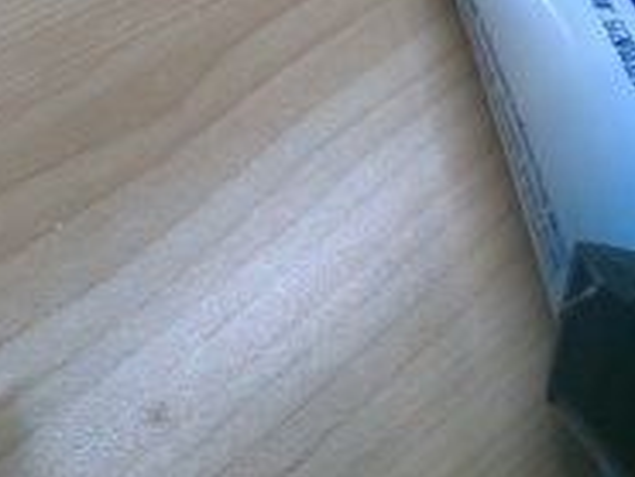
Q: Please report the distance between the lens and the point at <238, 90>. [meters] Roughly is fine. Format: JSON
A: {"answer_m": 0.15}
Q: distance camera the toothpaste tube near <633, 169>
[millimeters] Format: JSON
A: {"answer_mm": 122}
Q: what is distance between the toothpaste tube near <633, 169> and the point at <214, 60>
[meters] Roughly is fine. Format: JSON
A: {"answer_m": 0.08}
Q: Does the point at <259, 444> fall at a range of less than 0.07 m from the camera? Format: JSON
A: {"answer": false}
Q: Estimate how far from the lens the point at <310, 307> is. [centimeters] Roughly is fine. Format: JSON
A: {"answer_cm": 13}
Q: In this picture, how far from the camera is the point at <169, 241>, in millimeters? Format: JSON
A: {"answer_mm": 133}
